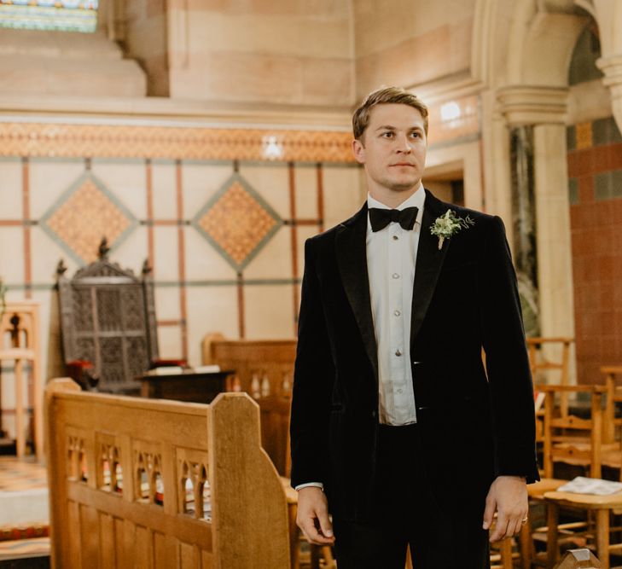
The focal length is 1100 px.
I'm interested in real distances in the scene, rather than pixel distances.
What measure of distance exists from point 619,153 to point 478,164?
1212 mm

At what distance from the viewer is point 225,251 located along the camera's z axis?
34.6 feet

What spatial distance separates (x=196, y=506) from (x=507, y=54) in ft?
20.1

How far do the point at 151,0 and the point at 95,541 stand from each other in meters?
6.87

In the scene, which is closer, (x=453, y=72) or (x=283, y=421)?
(x=283, y=421)

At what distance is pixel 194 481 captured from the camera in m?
3.92

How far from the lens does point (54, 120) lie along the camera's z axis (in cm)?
993

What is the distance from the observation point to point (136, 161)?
33.6 feet

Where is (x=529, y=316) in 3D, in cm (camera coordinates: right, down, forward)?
(178, 26, 898)

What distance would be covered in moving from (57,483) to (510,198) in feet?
16.3

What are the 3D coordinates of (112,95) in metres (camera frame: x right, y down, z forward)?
(-1.87, -1.78, 10.37)

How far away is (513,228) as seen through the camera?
9.05m

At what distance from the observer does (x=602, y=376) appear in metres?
8.86

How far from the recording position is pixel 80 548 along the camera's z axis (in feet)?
16.9

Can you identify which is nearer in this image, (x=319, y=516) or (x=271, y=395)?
(x=319, y=516)

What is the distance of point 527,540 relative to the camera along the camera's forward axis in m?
5.51

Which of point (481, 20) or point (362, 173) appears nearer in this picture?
point (481, 20)

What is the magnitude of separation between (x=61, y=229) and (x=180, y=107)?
5.22ft

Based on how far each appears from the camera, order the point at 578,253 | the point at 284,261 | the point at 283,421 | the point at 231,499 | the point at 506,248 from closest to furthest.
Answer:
the point at 506,248 → the point at 231,499 → the point at 283,421 → the point at 578,253 → the point at 284,261

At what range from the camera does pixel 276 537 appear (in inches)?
146

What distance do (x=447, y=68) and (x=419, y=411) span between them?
304 inches

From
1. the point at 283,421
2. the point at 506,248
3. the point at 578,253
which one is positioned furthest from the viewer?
the point at 578,253

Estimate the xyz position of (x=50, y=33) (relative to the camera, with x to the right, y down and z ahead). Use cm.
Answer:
(-250, -241, 1061)
